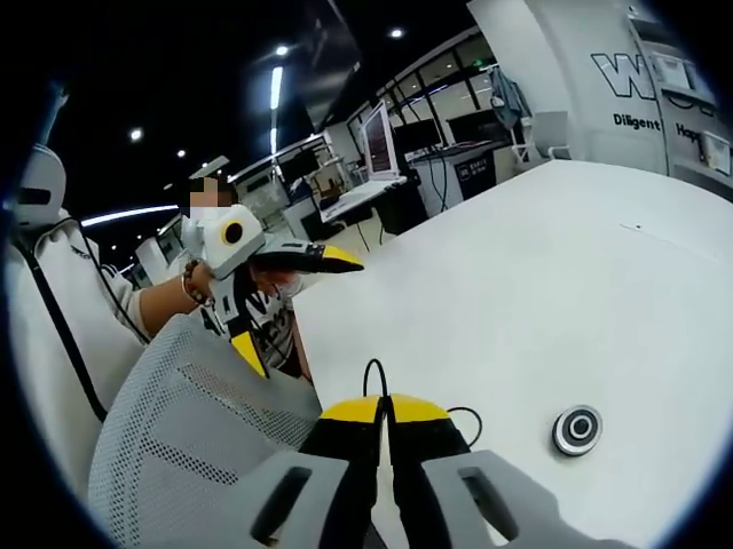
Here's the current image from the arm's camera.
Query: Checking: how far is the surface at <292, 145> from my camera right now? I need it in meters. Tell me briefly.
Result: Looking through the camera, the surface at <292, 145> is about 4.62 meters away.
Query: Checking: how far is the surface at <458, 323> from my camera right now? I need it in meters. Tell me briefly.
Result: Looking through the camera, the surface at <458, 323> is about 0.28 meters away.
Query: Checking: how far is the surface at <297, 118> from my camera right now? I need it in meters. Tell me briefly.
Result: Looking through the camera, the surface at <297, 118> is about 3.73 meters away.
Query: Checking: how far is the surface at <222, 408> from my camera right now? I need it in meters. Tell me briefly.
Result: Looking through the camera, the surface at <222, 408> is about 0.16 meters away.
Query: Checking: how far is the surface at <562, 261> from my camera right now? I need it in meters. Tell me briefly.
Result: Looking through the camera, the surface at <562, 261> is about 0.28 meters away.
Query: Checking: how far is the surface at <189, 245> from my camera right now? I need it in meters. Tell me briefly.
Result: Looking through the camera, the surface at <189, 245> is about 0.20 meters away.
